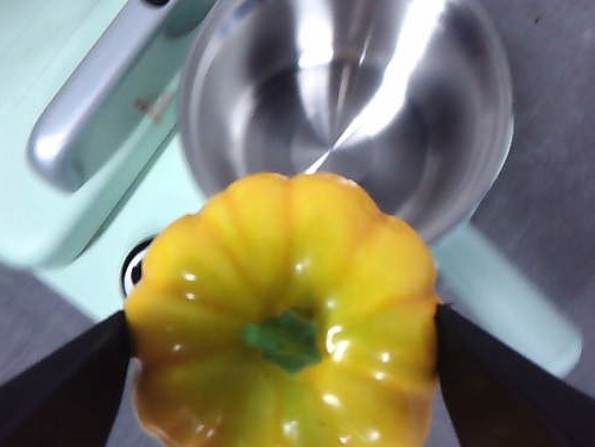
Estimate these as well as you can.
[request] Straight-line distance, the pumpkin at x=283, y=325 to the steamer at x=348, y=81? Use inches. Round it.
[reply] 10 inches
[request] Q: distance between the surface at x=476, y=426 and the surface at x=581, y=301? Use inches. Round it.
[reply] 13 inches
[request] Compute the depth of the pumpkin at x=283, y=325 in camera coordinates. Use inches. Round it.
[reply] 4 inches
